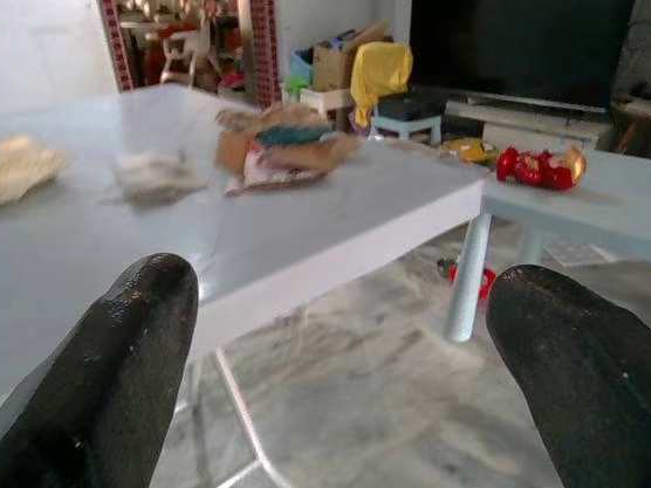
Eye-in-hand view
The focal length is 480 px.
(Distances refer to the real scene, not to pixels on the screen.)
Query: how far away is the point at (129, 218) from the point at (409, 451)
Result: approximately 84.3cm
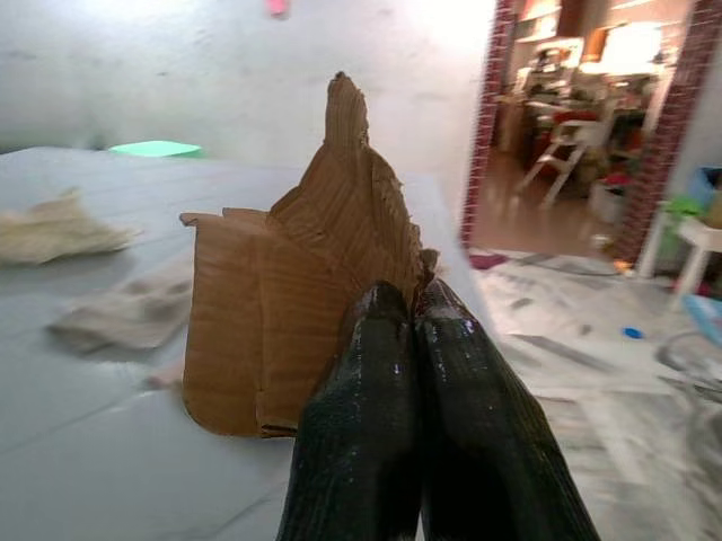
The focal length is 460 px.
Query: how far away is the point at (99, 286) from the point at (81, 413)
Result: approximately 14.8cm
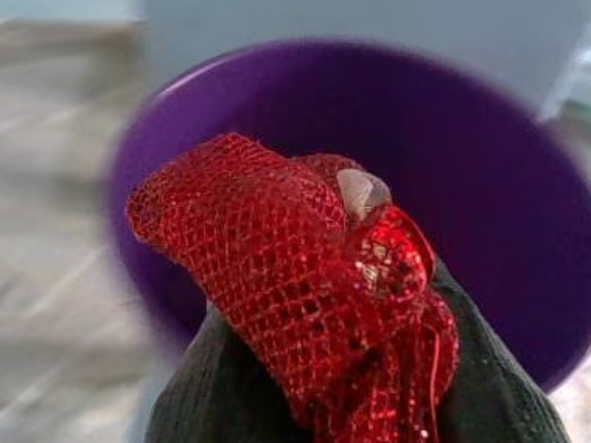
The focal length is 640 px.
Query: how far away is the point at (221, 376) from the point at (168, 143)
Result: approximately 34.4cm
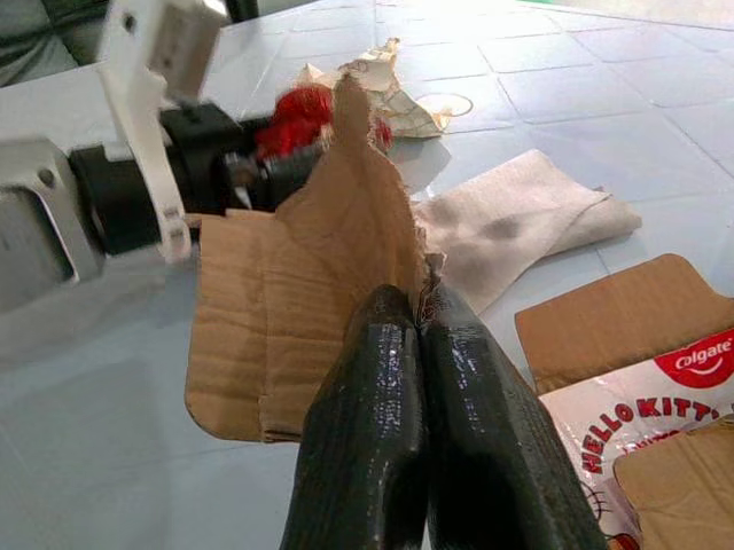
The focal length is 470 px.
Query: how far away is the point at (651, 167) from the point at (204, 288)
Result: approximately 28.0cm
